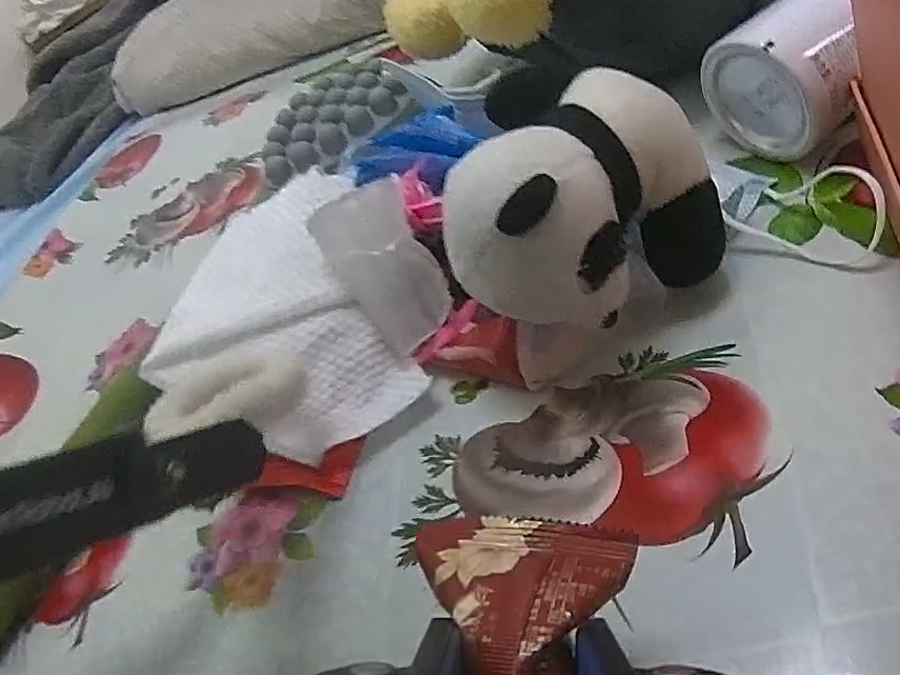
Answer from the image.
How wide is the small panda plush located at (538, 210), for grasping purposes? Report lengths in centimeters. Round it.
6 cm
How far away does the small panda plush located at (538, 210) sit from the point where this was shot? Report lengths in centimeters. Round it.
20 cm
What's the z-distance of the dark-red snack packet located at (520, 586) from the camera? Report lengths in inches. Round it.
6 in
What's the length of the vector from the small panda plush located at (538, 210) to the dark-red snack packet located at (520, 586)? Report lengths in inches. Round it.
4 in
